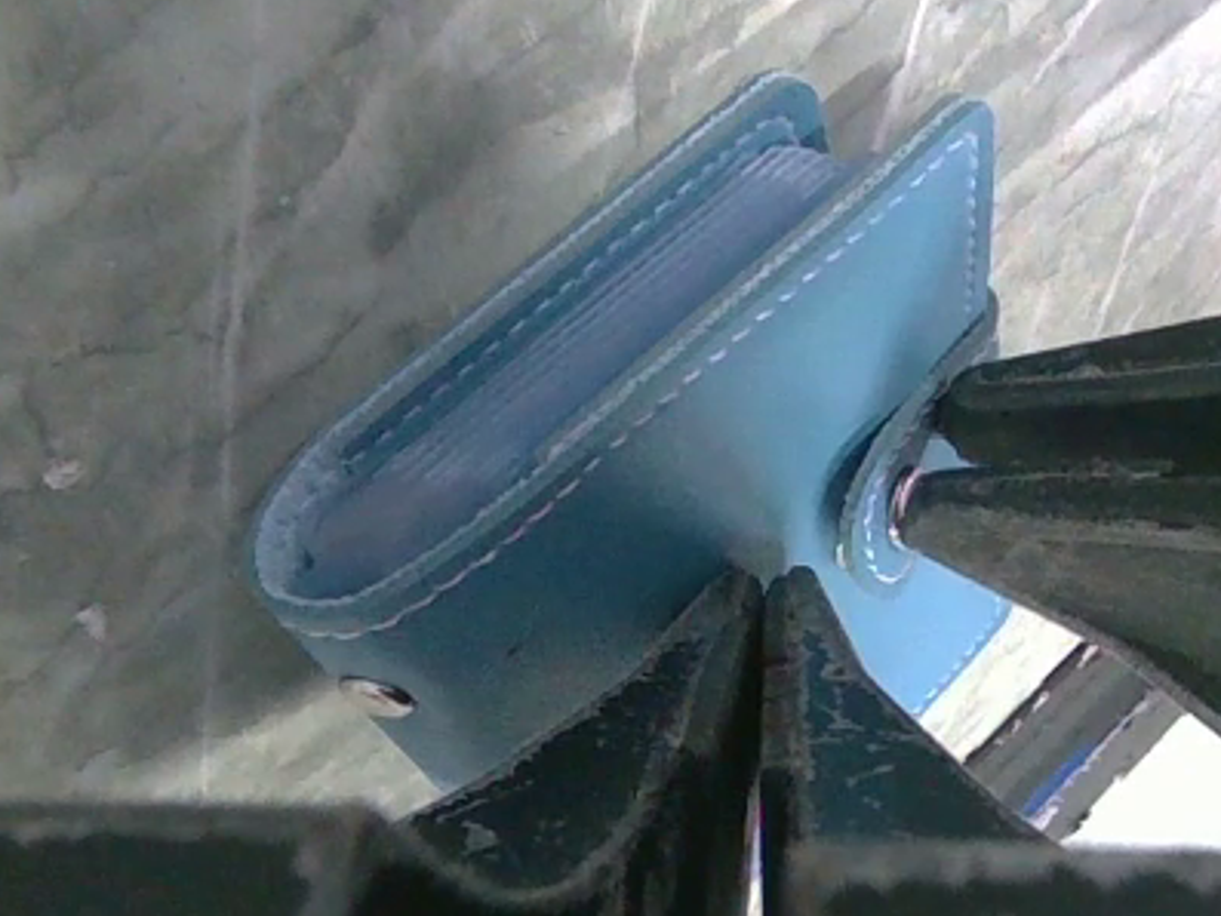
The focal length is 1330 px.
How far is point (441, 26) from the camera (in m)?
0.101
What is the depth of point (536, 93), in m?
0.111
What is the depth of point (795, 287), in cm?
12.1
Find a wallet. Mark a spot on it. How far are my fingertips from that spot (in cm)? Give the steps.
Where the fingertips would meet: at (756, 582), depth ≈ 14.9 cm
Wallet: at (656, 431), depth ≈ 11.7 cm
Ahead = object depth - fingertip depth = 11.7 - 14.9 = -3.2 cm
Right of the fingertips ≈ -0.8 cm
Down from the fingertips ≈ -1.7 cm
Total distance = sqrt(ahead^2 + right^2 + down^2) = sqrt((-3.2)^2 + (-0.8)^2 + (-1.7)^2) = 3.7 cm
